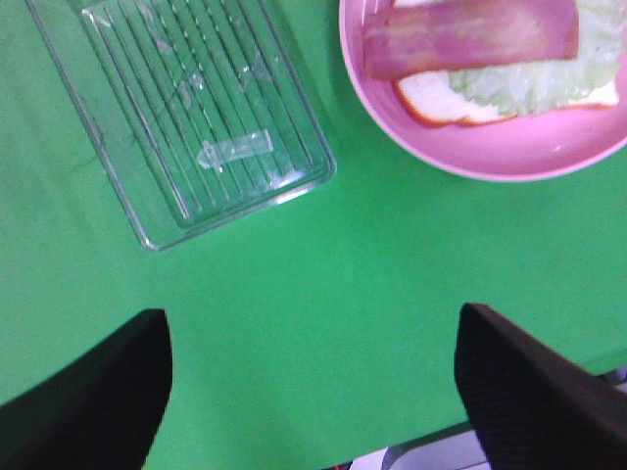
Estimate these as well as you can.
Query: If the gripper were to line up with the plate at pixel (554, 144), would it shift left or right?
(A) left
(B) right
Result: B
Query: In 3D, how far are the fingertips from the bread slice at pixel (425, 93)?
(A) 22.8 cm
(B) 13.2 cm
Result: A
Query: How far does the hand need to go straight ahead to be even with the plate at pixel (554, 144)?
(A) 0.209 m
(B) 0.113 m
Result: A
